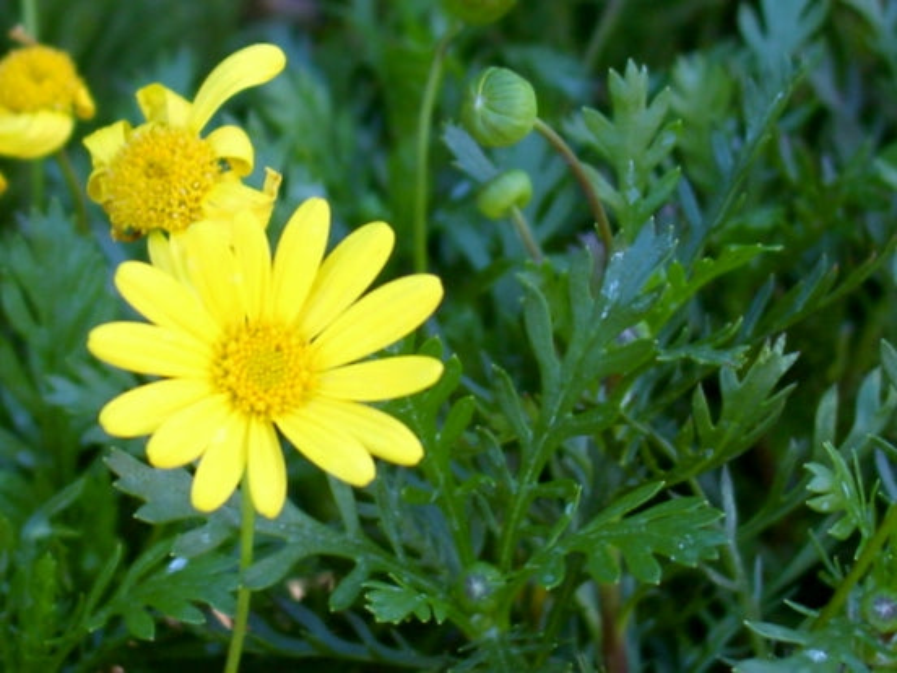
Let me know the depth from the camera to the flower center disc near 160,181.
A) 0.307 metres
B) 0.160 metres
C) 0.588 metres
A)

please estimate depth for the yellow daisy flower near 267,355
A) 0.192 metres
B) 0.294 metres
B)

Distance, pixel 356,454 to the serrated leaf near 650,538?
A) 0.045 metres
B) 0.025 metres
A)

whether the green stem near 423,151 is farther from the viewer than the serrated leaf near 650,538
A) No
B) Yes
B)

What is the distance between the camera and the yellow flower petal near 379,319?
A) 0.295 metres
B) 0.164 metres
A)

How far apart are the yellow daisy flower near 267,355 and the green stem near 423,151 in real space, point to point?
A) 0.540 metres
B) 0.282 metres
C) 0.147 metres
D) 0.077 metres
D)

